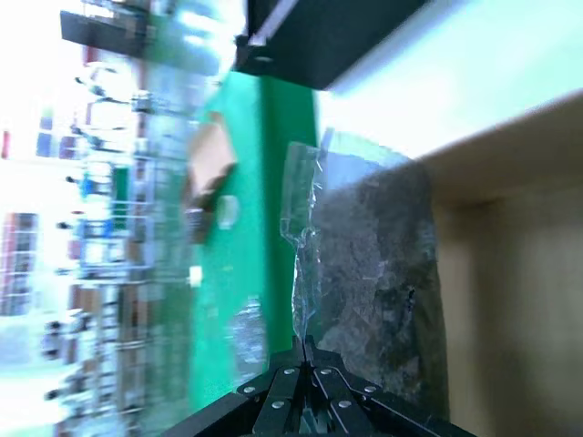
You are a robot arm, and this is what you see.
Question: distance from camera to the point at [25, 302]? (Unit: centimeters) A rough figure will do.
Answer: Approximately 600 centimeters

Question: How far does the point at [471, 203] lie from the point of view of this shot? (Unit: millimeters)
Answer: Approximately 353 millimeters

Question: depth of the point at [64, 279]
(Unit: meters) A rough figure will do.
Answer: Approximately 6.31 meters

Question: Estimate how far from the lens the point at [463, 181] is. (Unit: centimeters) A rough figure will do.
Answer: Approximately 28 centimeters

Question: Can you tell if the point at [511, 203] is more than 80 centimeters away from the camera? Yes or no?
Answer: No

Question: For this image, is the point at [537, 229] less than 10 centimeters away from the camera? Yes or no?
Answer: No

